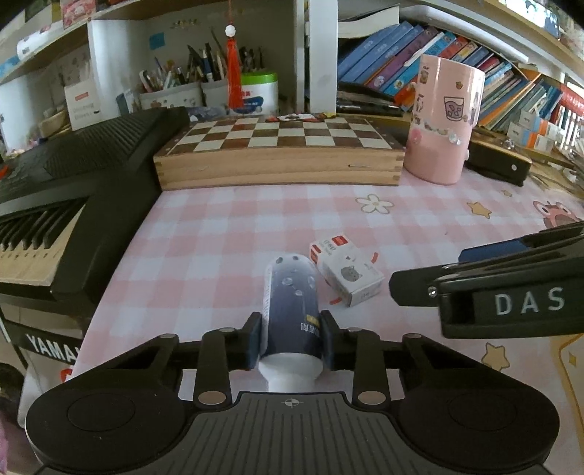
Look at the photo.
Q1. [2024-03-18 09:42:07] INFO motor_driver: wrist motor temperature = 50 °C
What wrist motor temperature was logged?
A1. The logged wrist motor temperature was 50 °C.

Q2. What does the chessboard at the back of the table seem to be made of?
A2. The chessboard seems to be made of wood.

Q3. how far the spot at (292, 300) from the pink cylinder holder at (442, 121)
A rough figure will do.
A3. 28 centimetres.

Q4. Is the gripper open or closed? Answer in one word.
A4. Closed

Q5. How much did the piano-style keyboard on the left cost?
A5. I can't tell from the photo how much the keyboard cost.

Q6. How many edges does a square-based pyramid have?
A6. A square-based pyramid has eight edges.

